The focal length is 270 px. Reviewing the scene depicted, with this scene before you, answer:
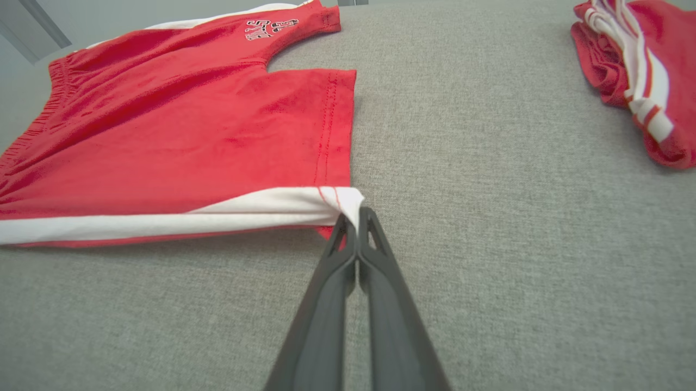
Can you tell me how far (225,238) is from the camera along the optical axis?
0.147m

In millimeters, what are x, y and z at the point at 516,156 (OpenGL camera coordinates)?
(96, 21, -150)

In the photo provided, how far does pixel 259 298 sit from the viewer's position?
12.8 centimetres

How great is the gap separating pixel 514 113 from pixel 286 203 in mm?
152

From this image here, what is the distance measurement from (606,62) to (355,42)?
19.1 centimetres

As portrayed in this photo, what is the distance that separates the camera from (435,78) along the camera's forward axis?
0.649 ft

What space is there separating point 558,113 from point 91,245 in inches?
11.55

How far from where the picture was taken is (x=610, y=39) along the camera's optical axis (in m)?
0.175

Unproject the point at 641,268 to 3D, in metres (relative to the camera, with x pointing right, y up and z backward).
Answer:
(0.132, -0.033, -0.113)

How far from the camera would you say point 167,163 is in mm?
177

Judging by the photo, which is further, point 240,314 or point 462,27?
point 462,27

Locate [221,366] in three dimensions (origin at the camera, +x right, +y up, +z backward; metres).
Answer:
(-0.055, -0.075, -0.114)

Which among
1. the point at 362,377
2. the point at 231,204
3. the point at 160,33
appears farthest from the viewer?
the point at 160,33

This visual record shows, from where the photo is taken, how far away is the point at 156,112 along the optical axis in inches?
8.19

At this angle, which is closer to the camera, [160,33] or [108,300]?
[108,300]

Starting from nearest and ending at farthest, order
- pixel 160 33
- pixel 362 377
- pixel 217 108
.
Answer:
pixel 362 377, pixel 217 108, pixel 160 33

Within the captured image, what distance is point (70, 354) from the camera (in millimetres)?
123

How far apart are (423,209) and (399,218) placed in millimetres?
13

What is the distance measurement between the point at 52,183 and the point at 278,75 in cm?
17.7

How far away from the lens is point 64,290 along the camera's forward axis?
0.143 m

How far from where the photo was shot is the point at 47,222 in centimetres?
15.2

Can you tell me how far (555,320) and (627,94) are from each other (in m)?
0.144
